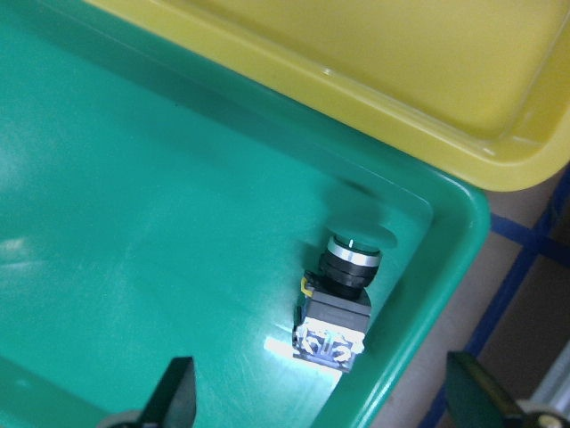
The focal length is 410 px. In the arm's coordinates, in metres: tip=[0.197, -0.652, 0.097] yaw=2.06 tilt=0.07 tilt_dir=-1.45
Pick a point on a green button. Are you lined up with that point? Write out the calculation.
Green button: pixel (344, 299)
Going straight down, the gripper lands at: (317, 316)
Offset right in the picture ≈ 0.015 m
Offset up in the picture ≈ 0.009 m
Picture right, in the arm's axes = (cos(yaw), sin(yaw)) = (cos(2.06), sin(2.06)) = (-0.470, 0.883)
Picture up, in the arm's axes = (-sin(yaw), cos(yaw)) = (-0.883, -0.470)
Move = offset right × picture right + offset up × picture up = 0.015 × (-0.470, 0.883) + 0.009 × (-0.883, -0.470) = (-0.015, 0.009) m
Goal = tip + move = (0.197, -0.652) + (-0.015, 0.009) = (0.182, -0.643) m
Length of the move = √((-0.015)² + 0.009²) = 0.017 m
Lined up (within 0.02 m)? 0.017 < 0.02, so yes
